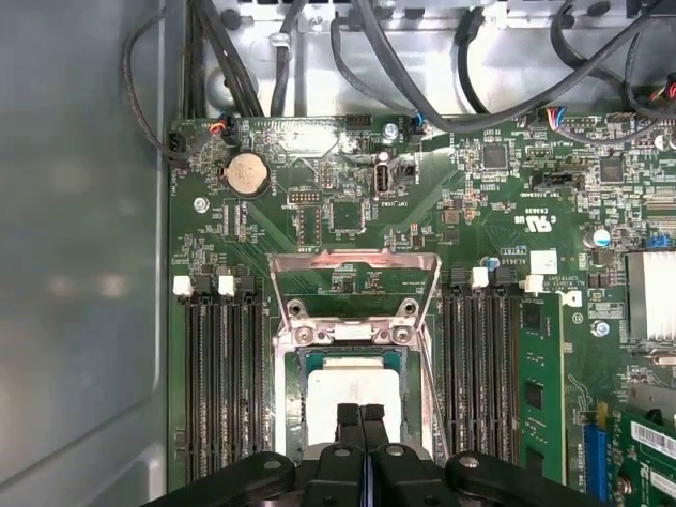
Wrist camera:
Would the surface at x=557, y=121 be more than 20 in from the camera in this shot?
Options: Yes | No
No
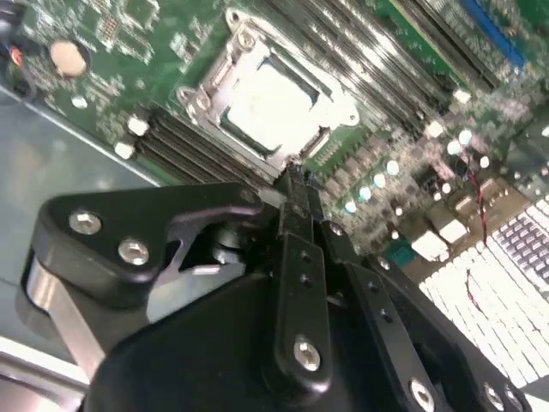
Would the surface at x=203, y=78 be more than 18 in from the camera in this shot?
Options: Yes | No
No
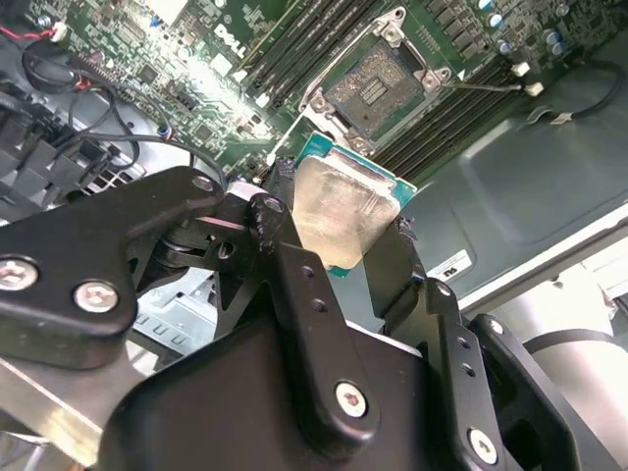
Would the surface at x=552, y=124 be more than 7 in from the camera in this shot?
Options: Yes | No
Yes
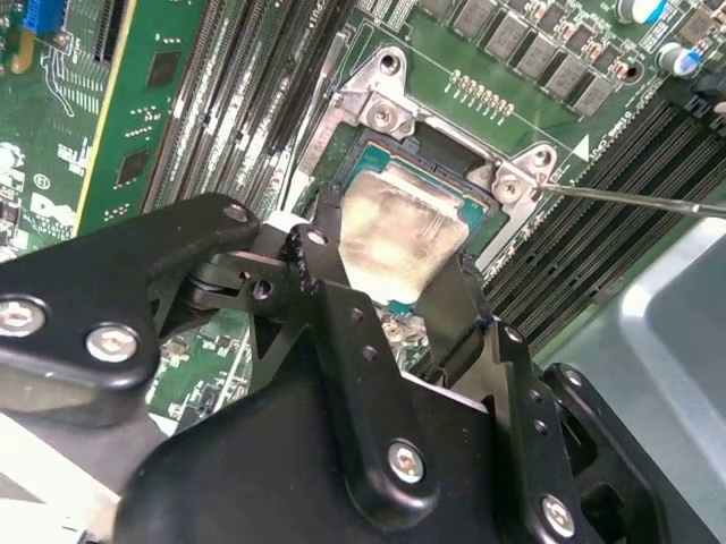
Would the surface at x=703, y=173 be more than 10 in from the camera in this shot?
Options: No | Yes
No
